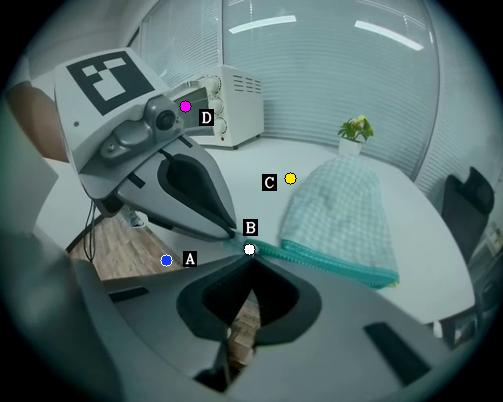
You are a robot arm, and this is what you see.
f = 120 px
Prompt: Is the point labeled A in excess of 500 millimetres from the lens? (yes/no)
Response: Yes.

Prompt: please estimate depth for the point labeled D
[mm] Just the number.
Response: 346

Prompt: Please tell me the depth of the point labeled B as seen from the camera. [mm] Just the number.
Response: 115

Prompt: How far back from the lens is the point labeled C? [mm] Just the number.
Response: 237

